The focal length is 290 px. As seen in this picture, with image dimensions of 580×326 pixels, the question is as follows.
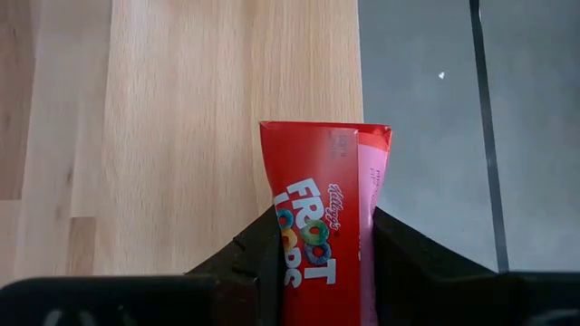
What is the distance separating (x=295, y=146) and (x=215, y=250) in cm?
14.9

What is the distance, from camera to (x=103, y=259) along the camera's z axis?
18.6 centimetres

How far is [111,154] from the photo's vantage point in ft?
0.643

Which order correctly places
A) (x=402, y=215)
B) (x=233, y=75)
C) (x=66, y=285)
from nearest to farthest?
1. (x=66, y=285)
2. (x=233, y=75)
3. (x=402, y=215)

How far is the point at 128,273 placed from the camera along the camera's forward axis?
19.0 centimetres

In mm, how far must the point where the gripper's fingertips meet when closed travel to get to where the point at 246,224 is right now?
117

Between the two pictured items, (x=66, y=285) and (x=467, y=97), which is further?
(x=467, y=97)

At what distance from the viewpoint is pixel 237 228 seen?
0.211 metres

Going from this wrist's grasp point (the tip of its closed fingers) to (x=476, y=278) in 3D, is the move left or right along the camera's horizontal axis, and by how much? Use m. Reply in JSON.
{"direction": "right", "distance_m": 0.018}

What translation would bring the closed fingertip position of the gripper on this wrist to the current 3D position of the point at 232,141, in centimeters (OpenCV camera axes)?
(-5.8, -3.5, 11.0)

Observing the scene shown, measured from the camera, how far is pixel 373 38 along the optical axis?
1450 millimetres

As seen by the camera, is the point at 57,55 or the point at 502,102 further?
the point at 502,102

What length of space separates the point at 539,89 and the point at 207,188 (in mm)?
2226

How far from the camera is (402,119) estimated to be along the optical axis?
1.434 m

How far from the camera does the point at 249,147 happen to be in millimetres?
222

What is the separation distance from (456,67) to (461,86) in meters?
0.109

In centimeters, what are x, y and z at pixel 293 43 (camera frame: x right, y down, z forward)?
(-0.2, -10.0, 24.4)

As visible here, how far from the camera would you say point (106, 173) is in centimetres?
19.4

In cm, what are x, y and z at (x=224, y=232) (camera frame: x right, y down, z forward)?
(-5.1, 4.9, 20.9)

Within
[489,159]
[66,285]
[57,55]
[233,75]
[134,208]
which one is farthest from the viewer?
[489,159]

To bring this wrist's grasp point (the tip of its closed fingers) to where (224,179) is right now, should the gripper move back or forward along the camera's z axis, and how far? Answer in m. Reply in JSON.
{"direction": "forward", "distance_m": 0.104}

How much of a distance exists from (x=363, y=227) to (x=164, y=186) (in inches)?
6.46

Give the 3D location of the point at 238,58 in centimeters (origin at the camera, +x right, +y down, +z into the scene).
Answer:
(-4.4, -8.2, 22.9)

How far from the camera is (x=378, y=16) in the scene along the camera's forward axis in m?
1.478

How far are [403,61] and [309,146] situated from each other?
5.215ft

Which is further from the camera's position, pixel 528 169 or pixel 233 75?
pixel 528 169

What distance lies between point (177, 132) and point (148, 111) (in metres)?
0.024
